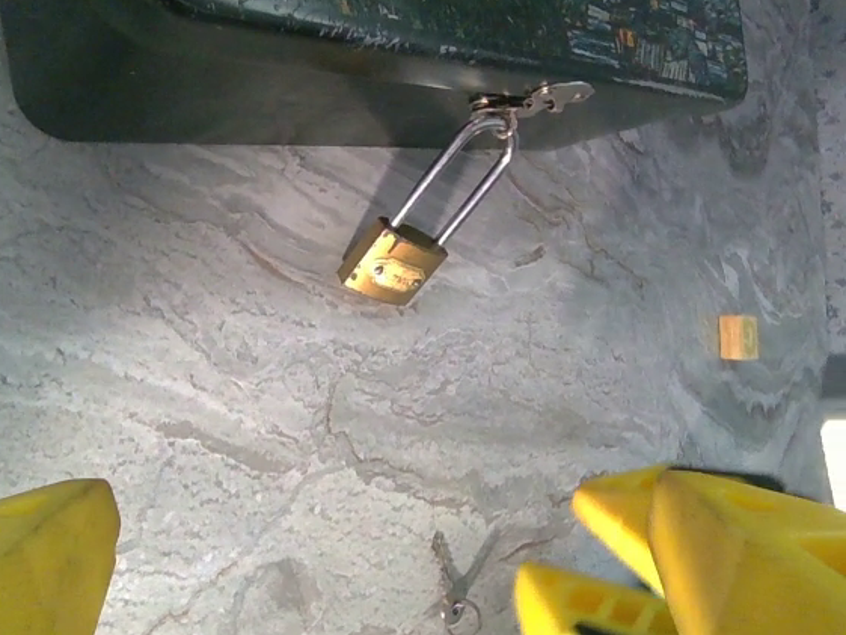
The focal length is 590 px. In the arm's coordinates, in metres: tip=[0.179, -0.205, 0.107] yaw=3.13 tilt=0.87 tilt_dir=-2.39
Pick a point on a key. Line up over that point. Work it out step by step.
Key: at (450, 588)
Going straight down, the gripper lands at: (159, 439)
Error right in the picture ≈ 0.118 m
Error up in the picture ≈ -0.069 m
Picture right, in the arm's axes = (cos(yaw), sin(yaw)) = (cos(3.13), sin(3.13)) = (-1.000, 0.012)
Picture up, in the arm's axes = (-sin(yaw), cos(yaw)) = (-0.012, -1.000)
Move = error right × picture right + error up × picture up = 0.118 × (-1.000, 0.012) + (-0.069) × (-0.012, -1.000) = (-0.117, 0.070) m
Goal = tip + move = (0.179, -0.205) + (-0.117, 0.070) = (0.062, -0.135) m
Length of the move = √((-0.117)² + 0.070²) = 0.136 m
Already lined up (within 0.02 m)? 0.136 ≥ 0.02, so no
